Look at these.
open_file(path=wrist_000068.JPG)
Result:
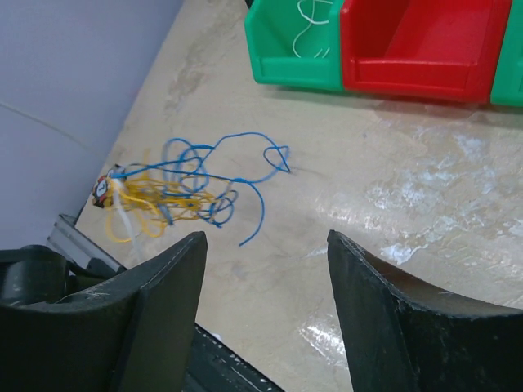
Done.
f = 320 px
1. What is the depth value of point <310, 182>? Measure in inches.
12.6
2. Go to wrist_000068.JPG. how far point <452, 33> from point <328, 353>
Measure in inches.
11.7
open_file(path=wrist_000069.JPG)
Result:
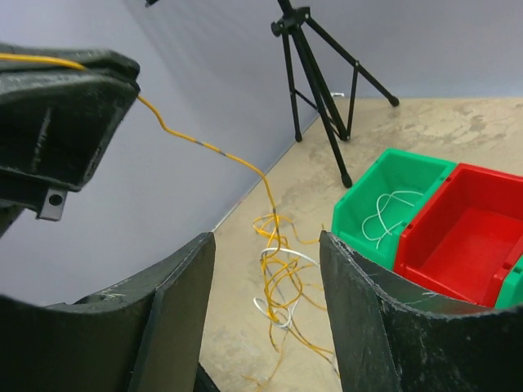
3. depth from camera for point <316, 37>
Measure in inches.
33.2
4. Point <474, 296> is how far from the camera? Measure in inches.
15.4
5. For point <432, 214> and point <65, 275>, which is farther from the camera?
point <65, 275>
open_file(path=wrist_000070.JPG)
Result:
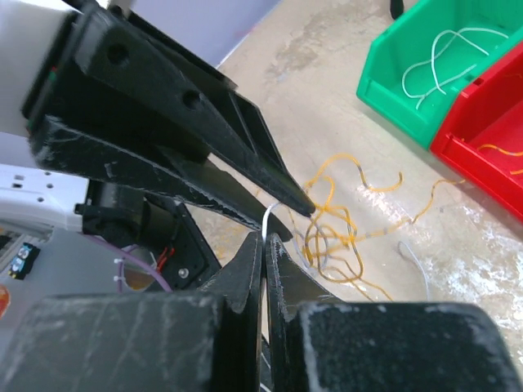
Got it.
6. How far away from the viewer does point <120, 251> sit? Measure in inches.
15.8
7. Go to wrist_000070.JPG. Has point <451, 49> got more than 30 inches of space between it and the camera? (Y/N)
N
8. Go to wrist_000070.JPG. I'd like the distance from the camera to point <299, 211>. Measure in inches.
6.5
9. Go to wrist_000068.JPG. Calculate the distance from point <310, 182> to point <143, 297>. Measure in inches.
10.2
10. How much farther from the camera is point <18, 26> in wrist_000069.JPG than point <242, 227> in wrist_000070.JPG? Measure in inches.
3.1
